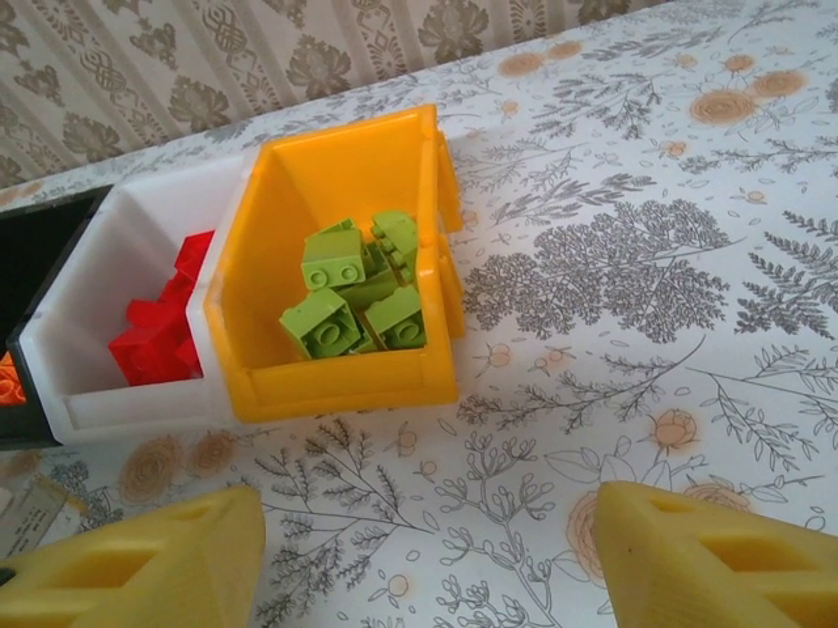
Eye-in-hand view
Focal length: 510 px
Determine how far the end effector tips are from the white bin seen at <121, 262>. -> The fingertips are 33.6 centimeters from the white bin seen at <121, 262>.
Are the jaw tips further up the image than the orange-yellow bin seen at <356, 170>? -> No.
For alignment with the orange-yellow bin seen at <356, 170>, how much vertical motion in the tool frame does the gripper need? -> A correction of 1.4 centimeters up.
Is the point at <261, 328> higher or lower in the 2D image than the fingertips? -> The point at <261, 328> is higher in the 2D image.
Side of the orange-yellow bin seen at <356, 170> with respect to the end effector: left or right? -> Left, judging by the image.
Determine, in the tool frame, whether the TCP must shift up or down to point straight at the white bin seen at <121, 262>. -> To aim directly at the white bin seen at <121, 262>, the end effector must shift, in its own frame, down.
